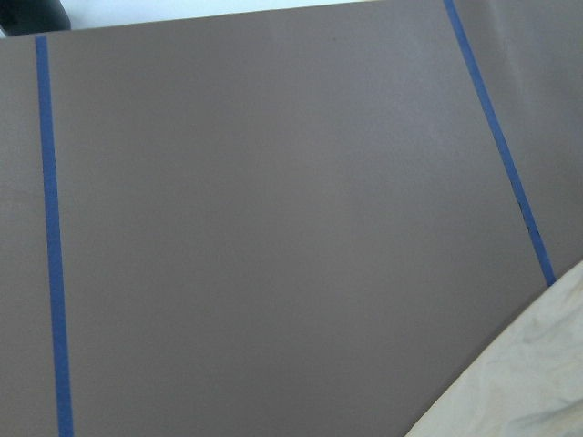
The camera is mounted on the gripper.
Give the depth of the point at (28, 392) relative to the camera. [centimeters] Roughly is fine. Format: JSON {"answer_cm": 30}
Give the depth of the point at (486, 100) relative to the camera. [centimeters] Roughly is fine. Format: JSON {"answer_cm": 41}
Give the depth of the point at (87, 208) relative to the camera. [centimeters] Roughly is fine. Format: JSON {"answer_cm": 34}
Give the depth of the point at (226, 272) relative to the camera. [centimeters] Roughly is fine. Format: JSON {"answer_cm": 34}
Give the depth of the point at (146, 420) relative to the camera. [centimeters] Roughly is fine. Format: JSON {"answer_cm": 30}
